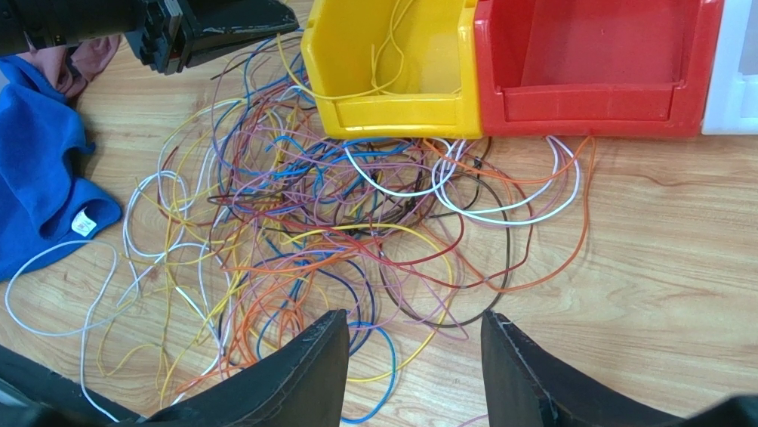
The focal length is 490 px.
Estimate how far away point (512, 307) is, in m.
0.304
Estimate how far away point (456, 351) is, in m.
0.311
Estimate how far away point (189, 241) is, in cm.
43.8
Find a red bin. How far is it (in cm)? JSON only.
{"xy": [593, 62], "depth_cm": 32.2}
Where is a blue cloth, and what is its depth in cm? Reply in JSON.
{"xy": [16, 199], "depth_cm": 54.7}
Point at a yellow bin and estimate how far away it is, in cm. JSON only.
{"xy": [392, 82], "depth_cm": 38.5}
